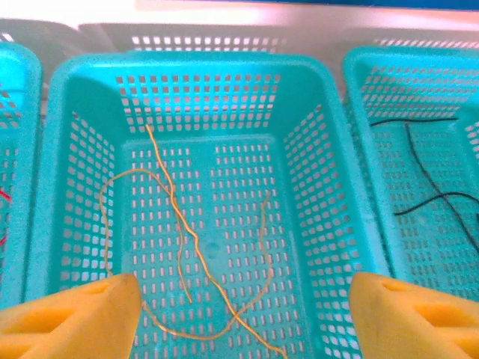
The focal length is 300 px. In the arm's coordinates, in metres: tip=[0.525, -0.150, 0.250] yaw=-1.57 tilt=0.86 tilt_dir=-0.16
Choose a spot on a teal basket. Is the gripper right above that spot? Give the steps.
Teal basket: pixel (397, 85)
Going straight down, the gripper lands at: (207, 298)
Gap right in the picture: about 0.221 m
Gap up in the picture: about 0.239 m
Picture right, in the arm's axes = (cos(yaw), sin(yaw)) = (cos(-1.57), sin(-1.57)) = (0.001, -1.000)
Picture up, in the arm's axes = (-sin(yaw), cos(yaw)) = (1.000, 0.001)
Move = gap right * picture right + gap up * picture up = 0.221 * (0.001, -1.000) + 0.239 * (1.000, 0.001) = (0.239, -0.221) m
Goal = tip + move = (0.525, -0.150) + (0.239, -0.221) = (0.764, -0.371) m
Length of the move = sqrt(0.239^2 + (-0.221)^2) = 0.326 m
Lined up (within 0.02 m)? 0.326 >= 0.02, so no
